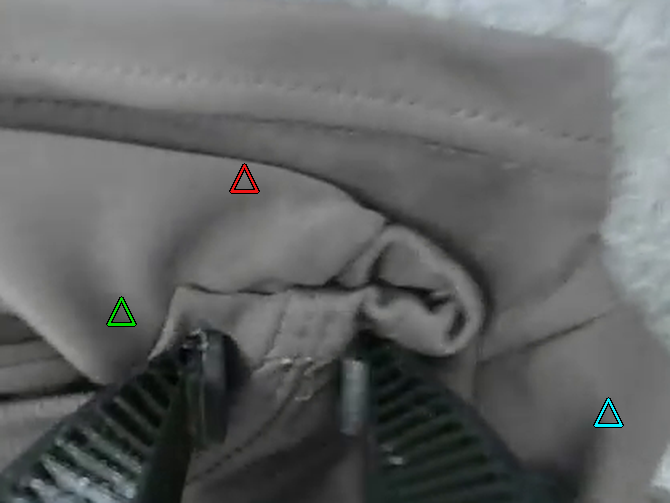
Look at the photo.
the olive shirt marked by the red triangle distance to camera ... 102 mm
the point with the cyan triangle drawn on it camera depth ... 111 mm
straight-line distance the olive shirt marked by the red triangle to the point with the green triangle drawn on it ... 29 mm
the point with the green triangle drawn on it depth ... 109 mm
